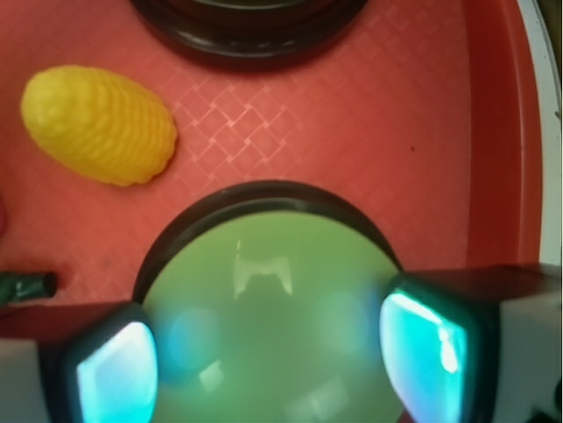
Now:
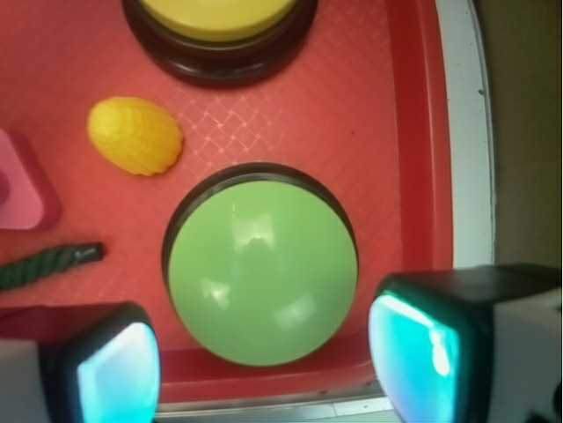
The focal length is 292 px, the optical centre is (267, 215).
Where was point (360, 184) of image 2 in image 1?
[416, 220]
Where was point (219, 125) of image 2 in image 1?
[230, 123]
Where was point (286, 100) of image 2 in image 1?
[326, 97]
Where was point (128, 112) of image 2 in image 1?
[84, 88]
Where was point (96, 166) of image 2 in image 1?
[56, 166]
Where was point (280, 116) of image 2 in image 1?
[315, 118]
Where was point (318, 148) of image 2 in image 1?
[364, 166]
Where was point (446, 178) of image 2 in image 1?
[536, 224]
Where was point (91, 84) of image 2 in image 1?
[60, 54]
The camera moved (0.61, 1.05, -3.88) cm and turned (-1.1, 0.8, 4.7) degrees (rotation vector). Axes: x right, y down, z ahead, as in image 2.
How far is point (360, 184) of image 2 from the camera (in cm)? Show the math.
Match in image 1: (416, 220)
Lens distortion: small
With the camera's turn undone = (416, 220) rotated by (1.1, -0.8, -4.7) degrees = (411, 202)
Parallax in x = 411 - 360 = 51 px
Pixels from centre = 411 - 267 = 144 px
Depth = (focal length × move right - pixels from centre × move ahead) / parallax = (292 × 0.61 - 144 × (-3.88)) / 51 = (178.12 - (-558.72)) / 51 = 736.84 / 51 = 14.4 cm
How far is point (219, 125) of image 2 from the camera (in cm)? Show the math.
Match in image 1: (230, 123)
Lens distortion: small
With the camera's turn undone = (230, 123) rotated by (1.1, -0.8, -4.7) degrees = (218, 120)
Parallax in y = 120 - 125 = -5 px, too small to triangulate
Depth by eye ≈ 13.2 cm
